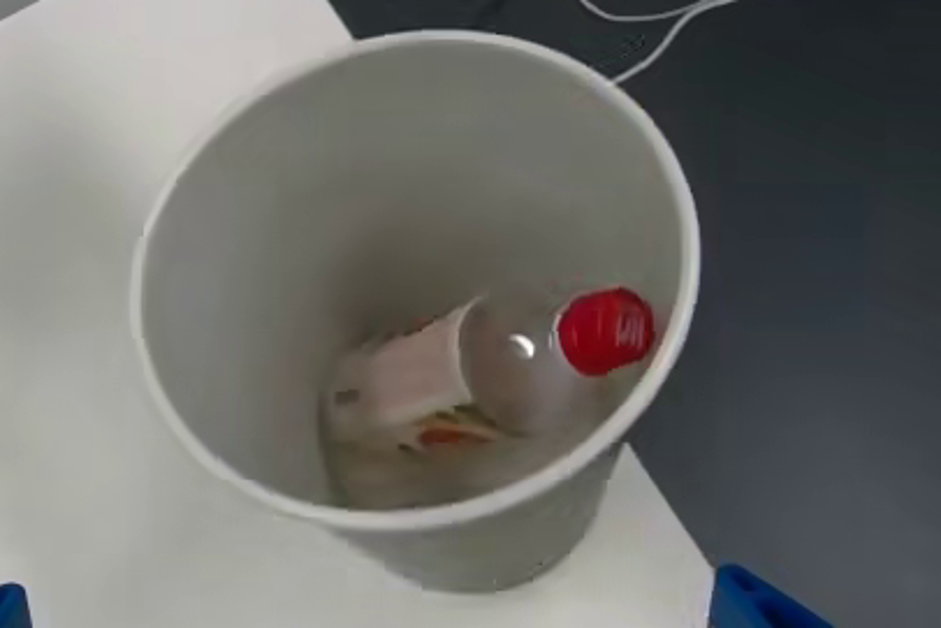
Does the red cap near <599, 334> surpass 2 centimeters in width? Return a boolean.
true
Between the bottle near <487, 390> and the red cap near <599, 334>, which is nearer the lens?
the red cap
